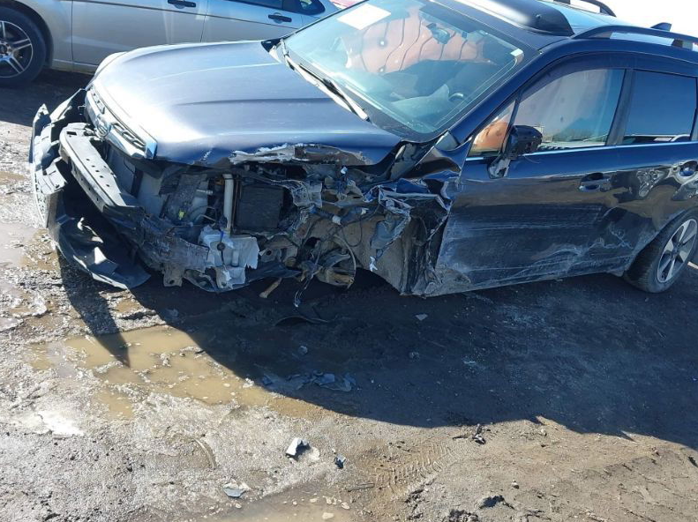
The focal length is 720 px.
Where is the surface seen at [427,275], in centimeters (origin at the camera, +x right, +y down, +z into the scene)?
(47, 9, 425)

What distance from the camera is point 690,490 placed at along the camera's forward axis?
12.4ft

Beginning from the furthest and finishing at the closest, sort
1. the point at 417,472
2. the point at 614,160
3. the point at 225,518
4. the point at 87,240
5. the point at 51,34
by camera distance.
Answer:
the point at 51,34, the point at 614,160, the point at 87,240, the point at 417,472, the point at 225,518

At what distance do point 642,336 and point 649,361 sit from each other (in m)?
0.38

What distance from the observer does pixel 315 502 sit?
3.04m

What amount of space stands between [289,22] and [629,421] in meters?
5.84

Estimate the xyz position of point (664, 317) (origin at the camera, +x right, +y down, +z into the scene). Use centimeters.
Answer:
(261, 47, 584)

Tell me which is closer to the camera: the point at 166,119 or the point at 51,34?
the point at 166,119

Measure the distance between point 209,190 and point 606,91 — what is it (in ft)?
9.10

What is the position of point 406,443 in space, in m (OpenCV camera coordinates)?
(0.28, 0.89, 3.54)

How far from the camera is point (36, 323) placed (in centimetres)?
367

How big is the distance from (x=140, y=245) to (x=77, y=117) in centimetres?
132

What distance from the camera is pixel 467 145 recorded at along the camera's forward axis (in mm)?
4062

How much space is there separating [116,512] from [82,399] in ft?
2.30

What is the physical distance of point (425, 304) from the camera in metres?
4.88

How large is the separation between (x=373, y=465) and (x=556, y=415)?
134 centimetres

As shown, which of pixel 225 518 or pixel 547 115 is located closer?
pixel 225 518

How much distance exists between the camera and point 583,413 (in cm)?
424

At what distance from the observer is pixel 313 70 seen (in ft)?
15.2

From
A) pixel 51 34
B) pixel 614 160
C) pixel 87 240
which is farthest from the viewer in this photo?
pixel 51 34

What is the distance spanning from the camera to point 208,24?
7654 millimetres

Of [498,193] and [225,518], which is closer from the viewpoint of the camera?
[225,518]

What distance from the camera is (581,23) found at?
4811 mm
